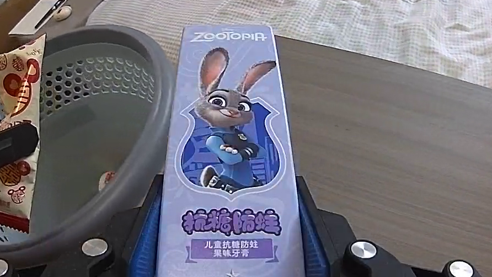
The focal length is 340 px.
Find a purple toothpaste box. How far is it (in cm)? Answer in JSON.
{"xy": [230, 276], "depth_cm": 8.5}
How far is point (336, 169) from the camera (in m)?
0.200
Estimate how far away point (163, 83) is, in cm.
25.4
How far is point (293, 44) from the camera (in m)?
0.288
